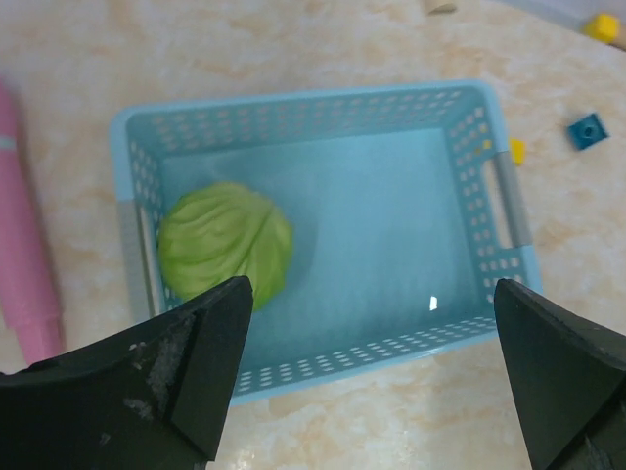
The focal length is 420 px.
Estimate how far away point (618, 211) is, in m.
0.47
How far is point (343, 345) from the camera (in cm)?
37.6
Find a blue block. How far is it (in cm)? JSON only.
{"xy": [586, 131], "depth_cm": 45.7}
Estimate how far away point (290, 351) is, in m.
0.36
